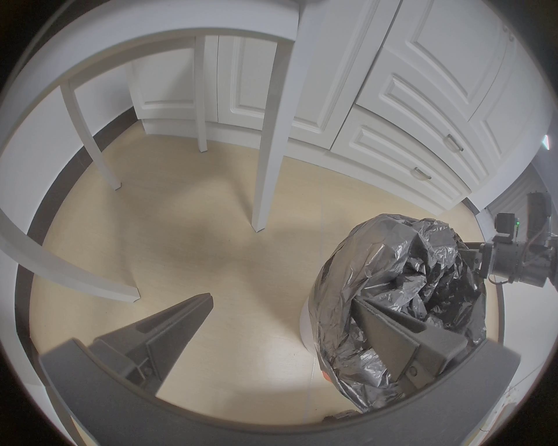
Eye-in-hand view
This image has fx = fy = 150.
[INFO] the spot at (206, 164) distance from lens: 17.7 in
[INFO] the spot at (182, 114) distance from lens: 16.2 in
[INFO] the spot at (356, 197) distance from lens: 20.2 in
